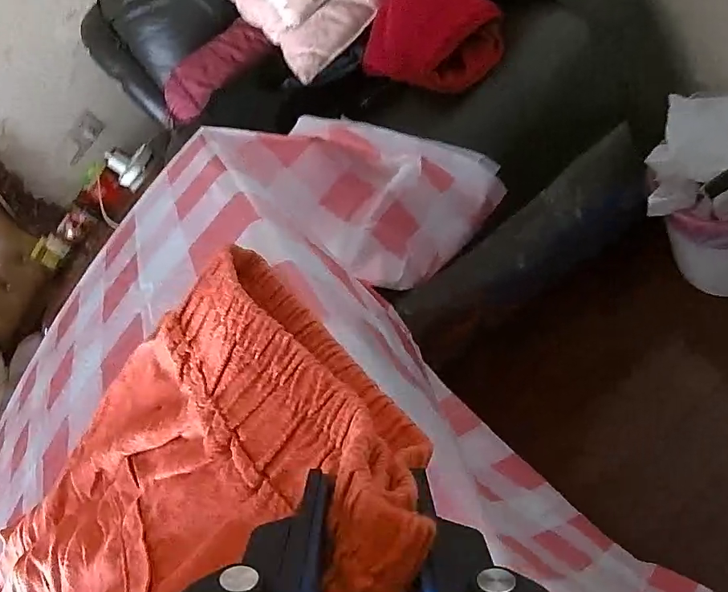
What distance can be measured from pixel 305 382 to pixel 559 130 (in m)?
0.649

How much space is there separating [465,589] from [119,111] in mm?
1581

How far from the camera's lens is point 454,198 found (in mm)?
613

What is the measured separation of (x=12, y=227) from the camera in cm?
129.1

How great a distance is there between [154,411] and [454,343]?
0.730 metres

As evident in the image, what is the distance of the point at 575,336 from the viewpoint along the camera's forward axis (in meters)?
0.848

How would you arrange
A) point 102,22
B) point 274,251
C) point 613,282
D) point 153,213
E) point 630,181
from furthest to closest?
point 102,22, point 613,282, point 630,181, point 153,213, point 274,251

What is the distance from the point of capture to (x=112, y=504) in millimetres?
157

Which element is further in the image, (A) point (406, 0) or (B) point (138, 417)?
(A) point (406, 0)

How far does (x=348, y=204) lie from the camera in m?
0.583

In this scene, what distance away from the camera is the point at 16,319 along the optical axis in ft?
4.720

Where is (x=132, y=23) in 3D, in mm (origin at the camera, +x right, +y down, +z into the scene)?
(-528, -654, 944)

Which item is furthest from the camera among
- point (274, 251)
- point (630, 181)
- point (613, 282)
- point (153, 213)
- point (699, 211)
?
point (613, 282)

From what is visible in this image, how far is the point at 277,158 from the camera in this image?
1.847 feet

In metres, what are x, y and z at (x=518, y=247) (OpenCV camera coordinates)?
(0.243, -0.080, 0.759)

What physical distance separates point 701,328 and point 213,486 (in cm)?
83.7

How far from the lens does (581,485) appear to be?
698 mm

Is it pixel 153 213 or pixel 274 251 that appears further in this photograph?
pixel 153 213

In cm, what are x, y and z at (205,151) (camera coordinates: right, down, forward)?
(-14.8, -14.0, 44.1)

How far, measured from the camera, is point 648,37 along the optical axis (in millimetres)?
605

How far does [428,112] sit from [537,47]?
0.184 m

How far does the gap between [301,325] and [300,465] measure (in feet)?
0.171

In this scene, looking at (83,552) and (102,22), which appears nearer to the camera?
(83,552)
